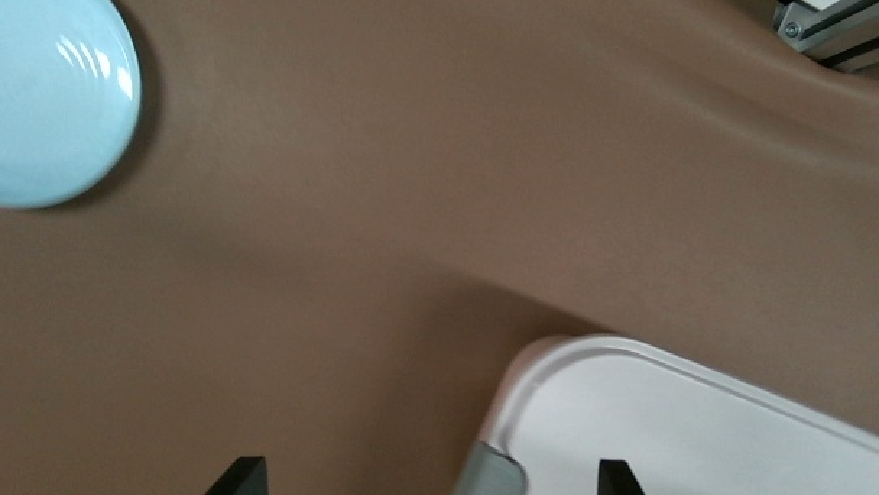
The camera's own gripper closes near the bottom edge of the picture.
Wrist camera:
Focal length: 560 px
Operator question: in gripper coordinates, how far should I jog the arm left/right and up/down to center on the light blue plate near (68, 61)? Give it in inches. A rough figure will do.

11 in left / 8 in up.

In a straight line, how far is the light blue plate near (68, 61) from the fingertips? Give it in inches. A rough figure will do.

18 in.

